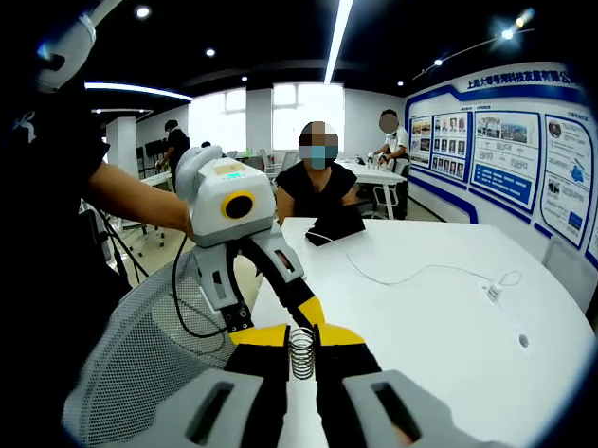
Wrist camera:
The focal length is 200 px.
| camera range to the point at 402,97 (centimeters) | 365.0 |
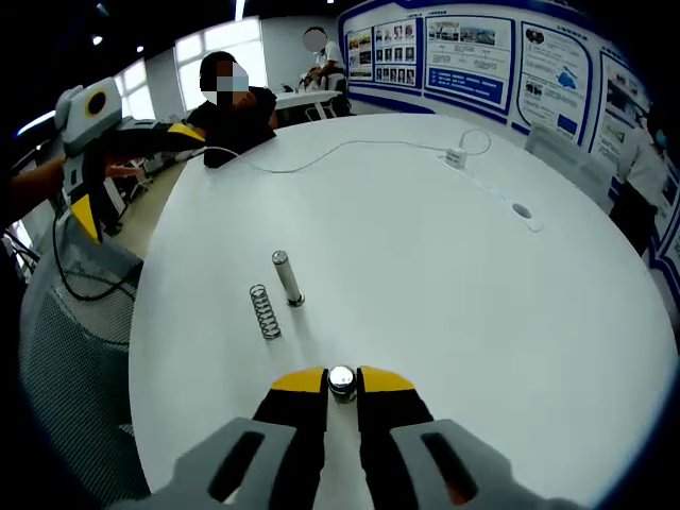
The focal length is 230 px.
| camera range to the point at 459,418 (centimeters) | 11.9 |
